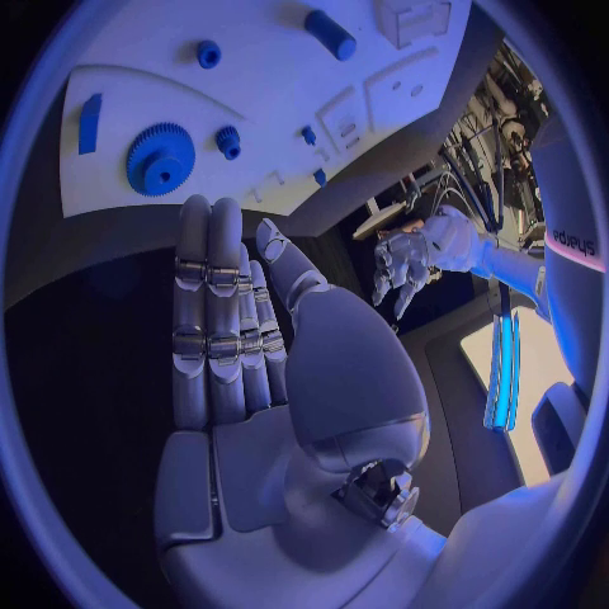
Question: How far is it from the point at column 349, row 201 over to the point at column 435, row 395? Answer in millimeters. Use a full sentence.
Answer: The distance separating the point at column 349, row 201 and the point at column 435, row 395 is roughly 2021 millimeters.

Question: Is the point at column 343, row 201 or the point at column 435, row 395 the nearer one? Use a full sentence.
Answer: Between the point at column 435, row 395 and the point at column 343, row 201, the nearer to the camera turns out to be the point at column 343, row 201.

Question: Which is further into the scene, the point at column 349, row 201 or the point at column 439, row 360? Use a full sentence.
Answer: From the camera's viewpoint, the farther of the point at column 349, row 201 and the point at column 439, row 360 is the point at column 439, row 360.

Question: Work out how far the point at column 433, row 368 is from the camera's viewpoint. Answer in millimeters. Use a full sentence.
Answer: The camera is separated from the point at column 433, row 368 by 1822 millimeters.

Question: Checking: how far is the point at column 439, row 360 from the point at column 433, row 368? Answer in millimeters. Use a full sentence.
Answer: The segment joining the point at column 439, row 360 and the point at column 433, row 368 has a length of 145 millimeters.

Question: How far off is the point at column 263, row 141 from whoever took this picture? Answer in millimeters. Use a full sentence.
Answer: The depth of the point at column 263, row 141 is 154 millimeters.

